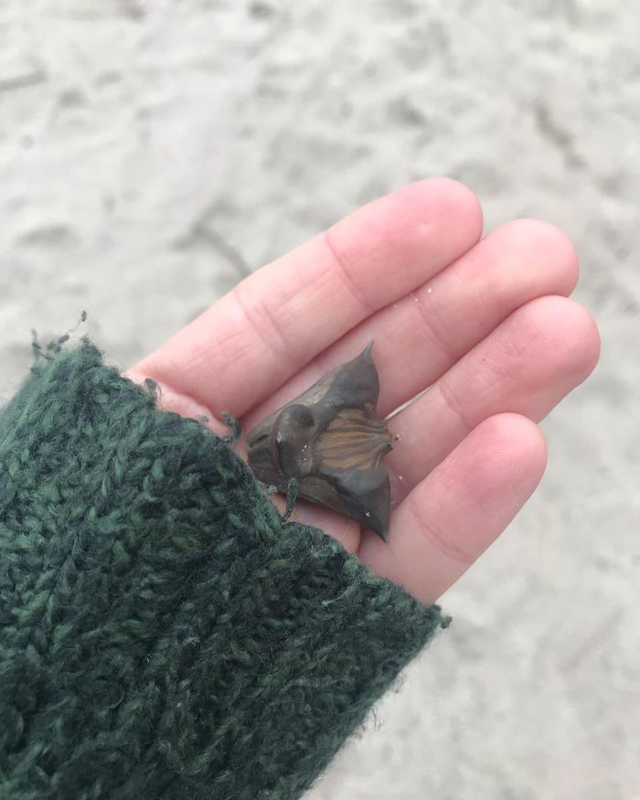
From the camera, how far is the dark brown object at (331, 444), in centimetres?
25.1cm
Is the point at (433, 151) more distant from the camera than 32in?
no
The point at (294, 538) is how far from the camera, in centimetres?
22.7cm
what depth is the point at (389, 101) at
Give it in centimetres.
33.3cm
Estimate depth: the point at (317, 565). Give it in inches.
9.0in
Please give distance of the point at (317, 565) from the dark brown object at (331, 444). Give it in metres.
0.031m
